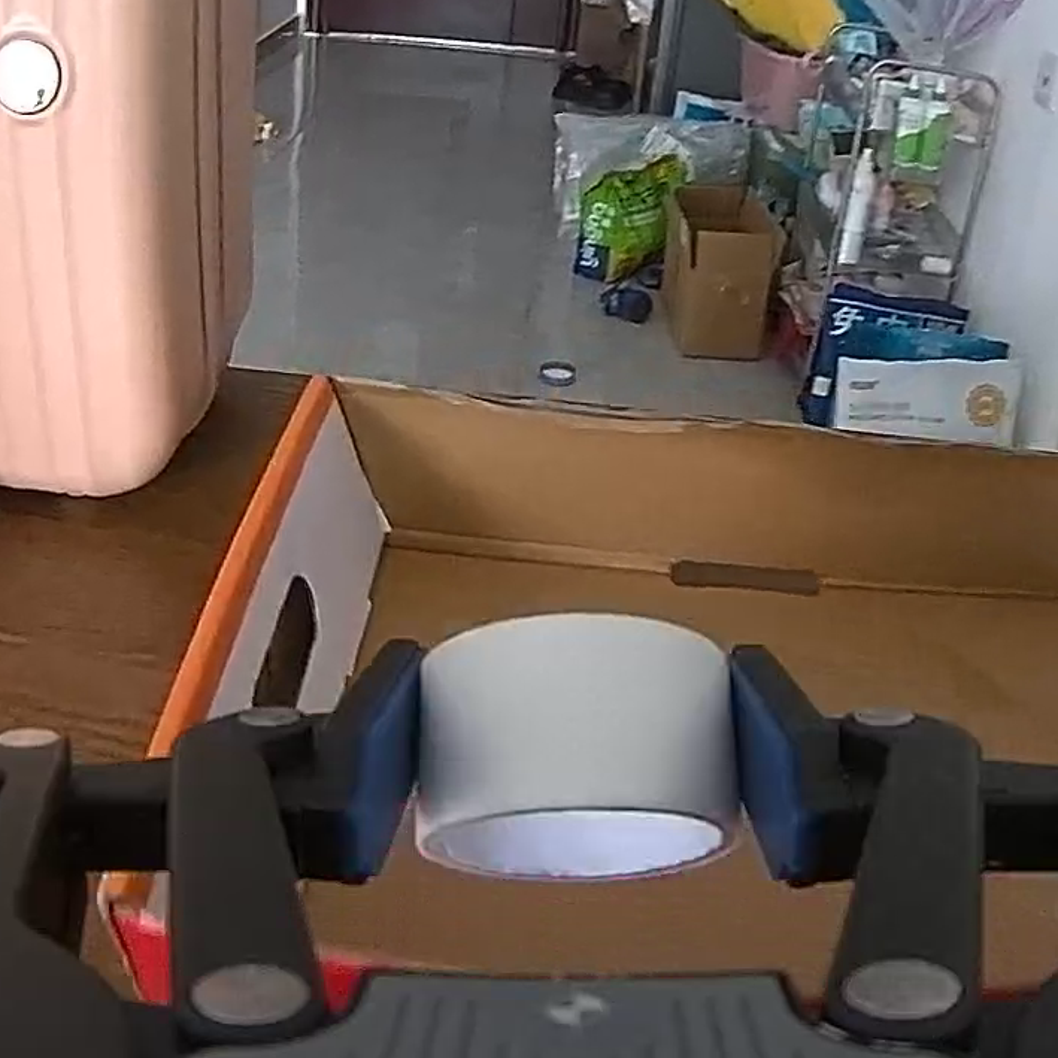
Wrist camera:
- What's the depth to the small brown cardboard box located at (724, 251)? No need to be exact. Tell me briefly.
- 2.18 meters, roughly.
